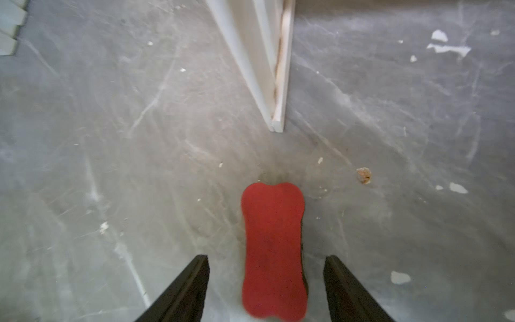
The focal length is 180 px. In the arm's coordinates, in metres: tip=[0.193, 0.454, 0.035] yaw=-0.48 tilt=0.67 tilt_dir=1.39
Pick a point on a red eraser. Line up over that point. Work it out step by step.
Red eraser: pixel (271, 218)
Going straight down, the gripper lands at: (267, 258)
Offset right in the picture ~ 0.001 m
Offset up in the picture ~ 0.021 m
Picture right, in the arm's axes = (cos(yaw), sin(yaw)) = (cos(-0.48), sin(-0.48)) = (0.887, -0.462)
Picture up, in the arm's axes = (-sin(yaw), cos(yaw)) = (0.462, 0.887)
Move = offset right * picture right + offset up * picture up = 0.001 * (0.887, -0.462) + 0.021 * (0.462, 0.887) = (0.011, 0.018) m
Goal = tip + move = (0.193, 0.454) + (0.011, 0.018) = (0.204, 0.472) m
Distance to move = sqrt(0.011**2 + 0.018**2) = 0.021 m
Lined up to begin with (within 0.02 m)? 0.021 >= 0.02, so no
